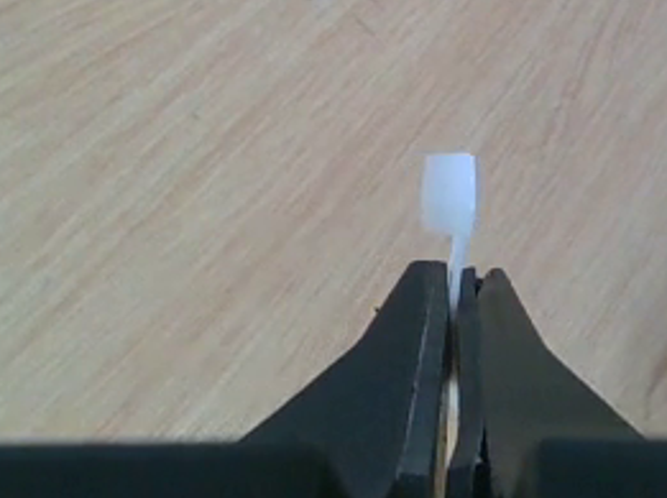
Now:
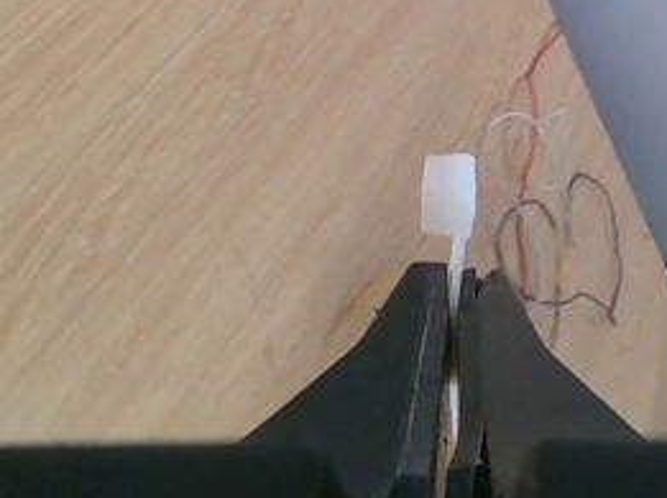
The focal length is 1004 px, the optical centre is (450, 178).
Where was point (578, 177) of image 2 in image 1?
out of view
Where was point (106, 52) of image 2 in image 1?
[405, 149]
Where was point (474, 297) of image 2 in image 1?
on the gripper
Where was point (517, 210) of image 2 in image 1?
out of view
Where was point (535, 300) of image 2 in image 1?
out of view
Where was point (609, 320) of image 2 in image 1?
out of view
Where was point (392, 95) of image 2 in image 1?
out of view
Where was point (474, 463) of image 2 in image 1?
on the gripper
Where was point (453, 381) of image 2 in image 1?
on the gripper
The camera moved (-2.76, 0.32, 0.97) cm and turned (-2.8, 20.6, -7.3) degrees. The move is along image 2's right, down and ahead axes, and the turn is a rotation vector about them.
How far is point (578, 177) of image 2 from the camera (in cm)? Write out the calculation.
In image 1: out of view, so can't triangulate
Estimated depth ~ 67.3 cm
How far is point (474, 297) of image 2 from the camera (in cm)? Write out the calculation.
In image 1: it moves with the camera, so can't triangulate
Estimated depth ~ 12.4 cm
